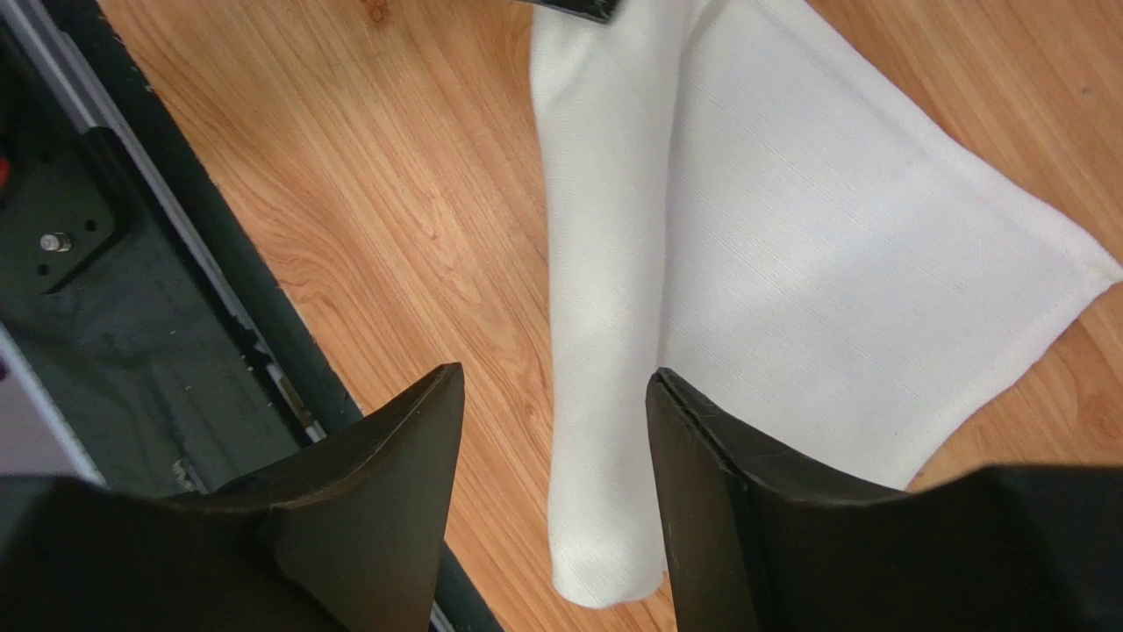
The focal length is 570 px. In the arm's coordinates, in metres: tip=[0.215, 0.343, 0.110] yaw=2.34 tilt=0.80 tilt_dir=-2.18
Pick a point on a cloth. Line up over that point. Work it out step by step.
Cloth: pixel (801, 257)
Where the gripper would land: (590, 341)
Error right in the image ≈ 0.080 m
Error up in the image ≈ 0.030 m
Image right, in the arm's axes = (cos(yaw), sin(yaw)) = (cos(2.34), sin(2.34)) = (-0.696, 0.718)
Image up, in the arm's axes = (-sin(yaw), cos(yaw)) = (-0.718, -0.696)
Move = error right · image right + error up · image up = 0.080 · (-0.696, 0.718) + 0.030 · (-0.718, -0.696) = (-0.077, 0.037) m
New position = tip + move = (0.215, 0.343) + (-0.077, 0.037) = (0.138, 0.380) m
Length of the move = √((-0.077)² + 0.037²) = 0.085 m
Lined up before moving (within 0.02 m)? 0.085 ≥ 0.02, so no
